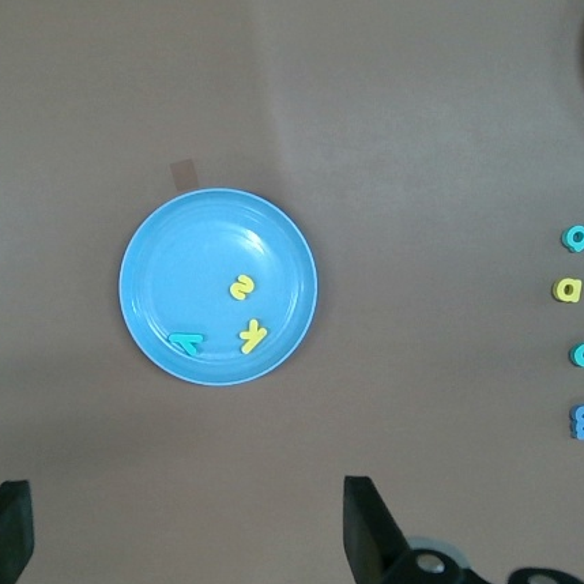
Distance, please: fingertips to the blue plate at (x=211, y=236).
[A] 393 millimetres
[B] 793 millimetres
A
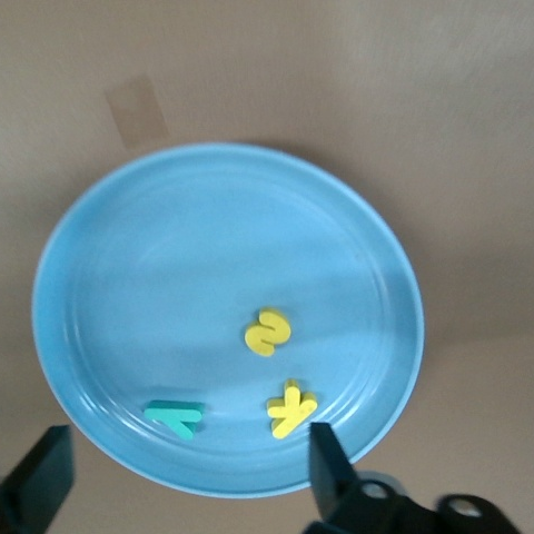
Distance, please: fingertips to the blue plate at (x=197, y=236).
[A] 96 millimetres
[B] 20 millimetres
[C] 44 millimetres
A
